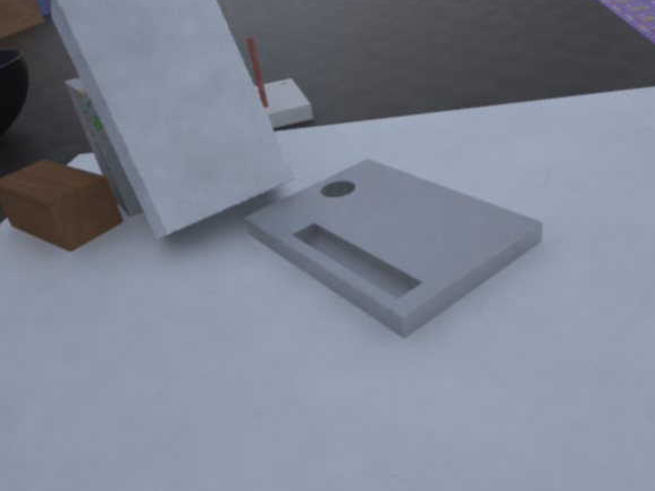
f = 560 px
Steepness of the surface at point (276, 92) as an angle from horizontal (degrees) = 0°
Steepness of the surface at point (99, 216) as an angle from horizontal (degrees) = 90°
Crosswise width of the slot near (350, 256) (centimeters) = 1.3 cm
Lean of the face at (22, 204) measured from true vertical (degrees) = 0°
